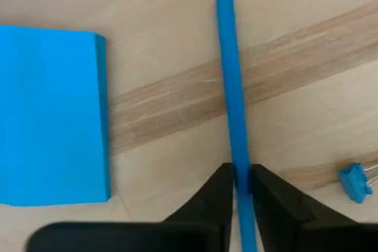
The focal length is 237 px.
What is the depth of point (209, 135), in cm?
10.4
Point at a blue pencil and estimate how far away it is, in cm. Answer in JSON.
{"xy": [229, 87], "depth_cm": 9.7}
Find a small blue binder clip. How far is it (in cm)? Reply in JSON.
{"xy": [358, 179], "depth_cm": 9.9}
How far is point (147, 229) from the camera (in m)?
0.035
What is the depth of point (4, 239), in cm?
12.5
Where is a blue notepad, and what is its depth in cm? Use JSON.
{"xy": [41, 113], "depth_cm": 9.9}
